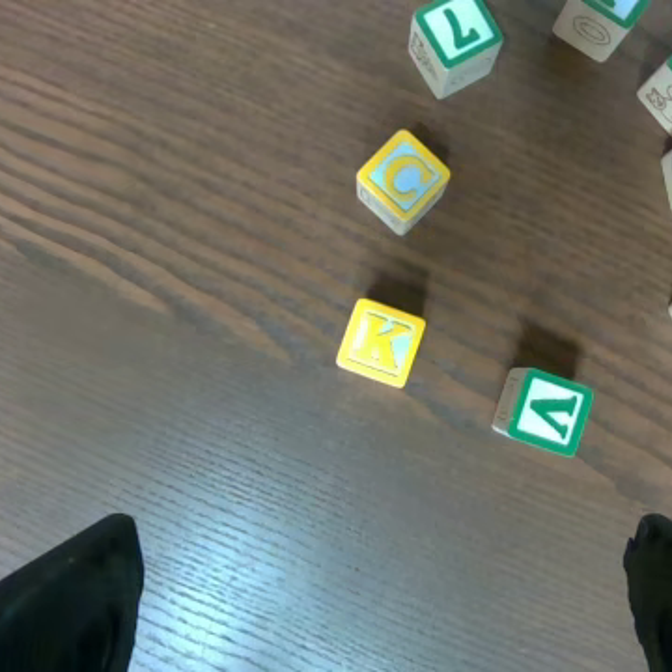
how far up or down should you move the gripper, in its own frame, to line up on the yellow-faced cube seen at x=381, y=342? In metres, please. 0.04 m down
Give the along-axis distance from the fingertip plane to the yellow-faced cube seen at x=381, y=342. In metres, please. about 0.15 m
